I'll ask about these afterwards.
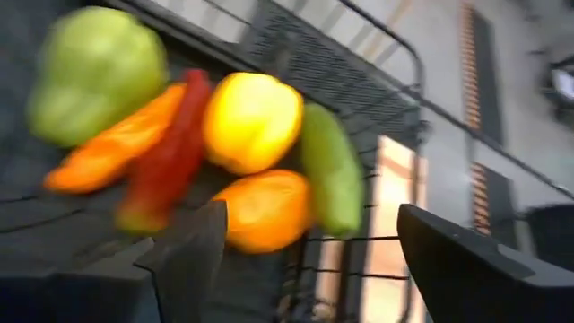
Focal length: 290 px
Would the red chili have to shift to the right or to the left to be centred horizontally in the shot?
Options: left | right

right

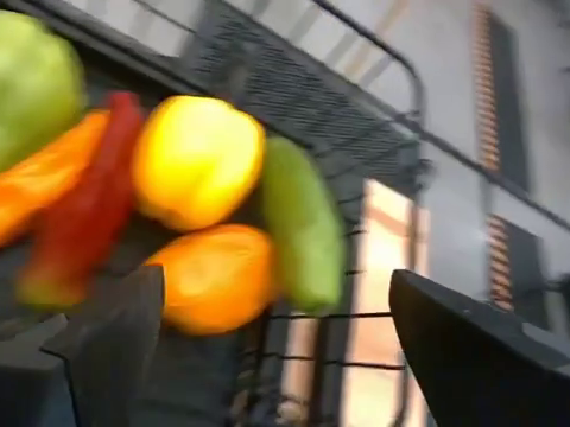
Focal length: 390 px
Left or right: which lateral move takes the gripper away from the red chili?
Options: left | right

right

